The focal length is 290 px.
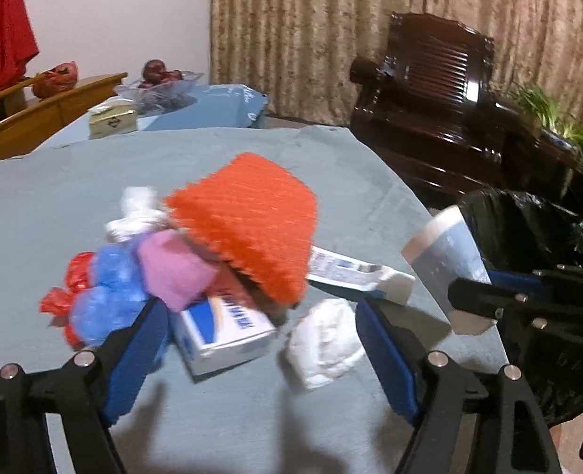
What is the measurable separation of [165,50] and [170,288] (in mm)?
2309

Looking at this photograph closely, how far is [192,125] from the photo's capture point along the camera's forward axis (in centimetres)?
59.5

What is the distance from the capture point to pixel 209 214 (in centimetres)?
16.2

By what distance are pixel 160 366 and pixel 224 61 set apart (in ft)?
8.644

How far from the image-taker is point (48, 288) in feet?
0.709

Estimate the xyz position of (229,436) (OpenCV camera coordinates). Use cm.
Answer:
(-3.6, 12.7, 14.8)

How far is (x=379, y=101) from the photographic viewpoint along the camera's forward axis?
1.276 metres

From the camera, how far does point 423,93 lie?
1490 millimetres

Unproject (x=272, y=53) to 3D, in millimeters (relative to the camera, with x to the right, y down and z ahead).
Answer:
(-121, -1474, 1988)

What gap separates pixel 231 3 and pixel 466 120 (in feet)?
6.709

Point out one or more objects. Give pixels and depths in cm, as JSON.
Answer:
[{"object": "white-and-blue carton", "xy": [225, 333], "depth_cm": 17.0}]

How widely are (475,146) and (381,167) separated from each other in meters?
1.025

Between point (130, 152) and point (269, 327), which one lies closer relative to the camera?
point (269, 327)

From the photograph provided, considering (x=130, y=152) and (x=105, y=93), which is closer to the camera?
(x=130, y=152)

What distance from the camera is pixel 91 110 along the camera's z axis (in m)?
0.505

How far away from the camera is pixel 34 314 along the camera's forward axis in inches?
7.40

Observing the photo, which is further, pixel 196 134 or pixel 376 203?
pixel 196 134

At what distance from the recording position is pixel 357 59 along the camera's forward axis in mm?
1153
